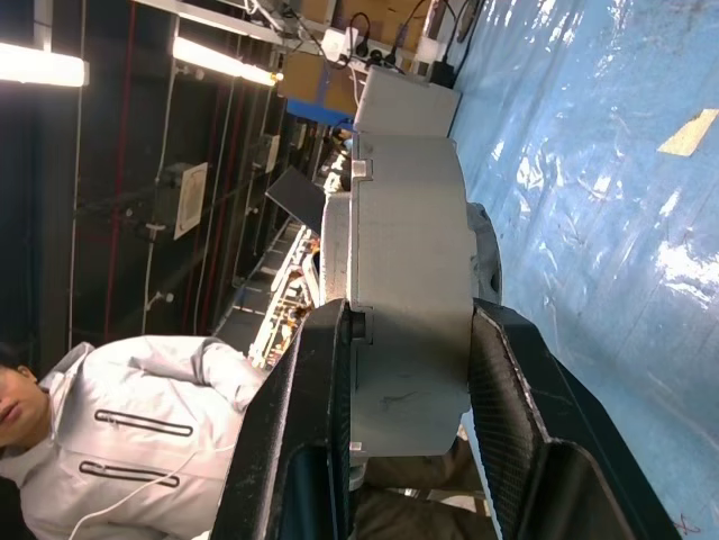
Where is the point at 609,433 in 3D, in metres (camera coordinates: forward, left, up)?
(0.063, -0.036, -0.023)

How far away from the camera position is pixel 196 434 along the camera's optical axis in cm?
91.0

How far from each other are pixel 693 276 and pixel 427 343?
0.13m

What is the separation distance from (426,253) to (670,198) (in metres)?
0.15

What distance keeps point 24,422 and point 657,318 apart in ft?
3.48

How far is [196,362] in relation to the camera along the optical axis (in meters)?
0.97

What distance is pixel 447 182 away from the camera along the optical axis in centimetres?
10.4

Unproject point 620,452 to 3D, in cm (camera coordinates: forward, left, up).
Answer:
(6.1, -3.7, -2.5)

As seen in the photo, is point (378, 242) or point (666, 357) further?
point (666, 357)

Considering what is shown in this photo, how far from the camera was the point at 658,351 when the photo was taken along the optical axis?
0.17 meters

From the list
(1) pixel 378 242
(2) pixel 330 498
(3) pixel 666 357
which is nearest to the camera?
(2) pixel 330 498

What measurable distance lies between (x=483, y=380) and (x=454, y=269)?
2.3 centimetres

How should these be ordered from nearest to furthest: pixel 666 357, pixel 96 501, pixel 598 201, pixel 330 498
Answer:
pixel 330 498 < pixel 666 357 < pixel 598 201 < pixel 96 501

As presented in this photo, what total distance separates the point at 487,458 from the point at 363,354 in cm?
3.0

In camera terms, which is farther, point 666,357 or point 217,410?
point 217,410

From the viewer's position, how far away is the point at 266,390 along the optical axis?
0.07 meters

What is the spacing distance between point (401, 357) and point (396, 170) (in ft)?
0.14

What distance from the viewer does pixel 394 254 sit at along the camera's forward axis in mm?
95

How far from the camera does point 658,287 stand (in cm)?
18.0

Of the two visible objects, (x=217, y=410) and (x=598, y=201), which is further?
(x=217, y=410)

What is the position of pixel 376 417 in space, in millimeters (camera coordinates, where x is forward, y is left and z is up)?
(100, -5, -33)

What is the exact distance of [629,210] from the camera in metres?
0.21

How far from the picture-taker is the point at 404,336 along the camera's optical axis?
0.09m
